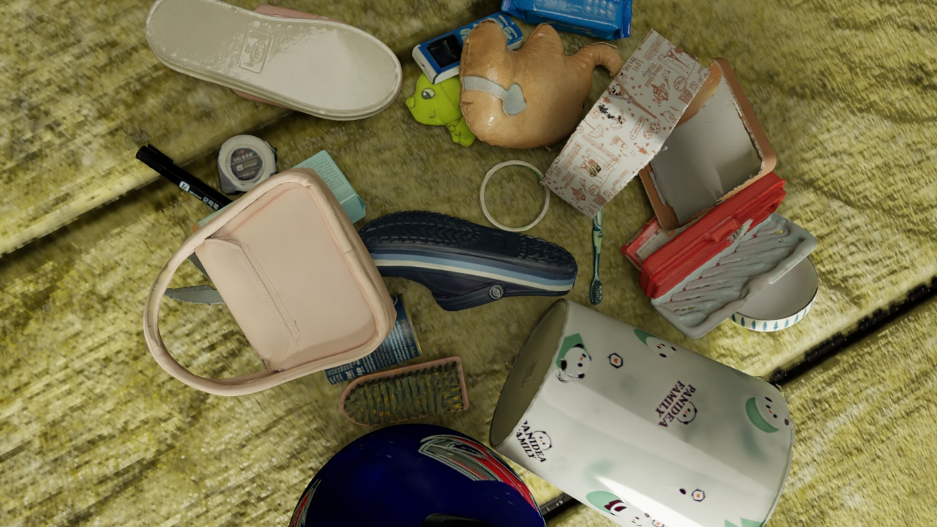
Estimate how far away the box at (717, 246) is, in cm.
77.6
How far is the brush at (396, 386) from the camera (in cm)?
77.2
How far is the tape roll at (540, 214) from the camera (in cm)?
80.7
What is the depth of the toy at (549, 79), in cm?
77.1
